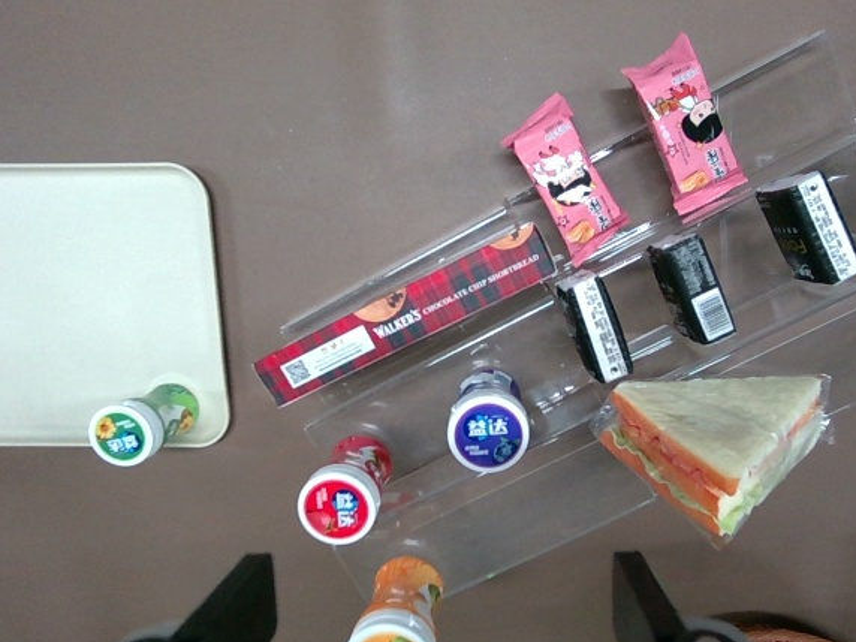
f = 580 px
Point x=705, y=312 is 14 cm above the table.
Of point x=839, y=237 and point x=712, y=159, point x=839, y=237 is higher.
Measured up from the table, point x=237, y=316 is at 0 cm.
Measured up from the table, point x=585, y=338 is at 14 cm.
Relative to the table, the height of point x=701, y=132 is 7 cm.
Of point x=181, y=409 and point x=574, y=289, point x=181, y=409 is lower.
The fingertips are 40 cm off the table.
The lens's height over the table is 54 cm.
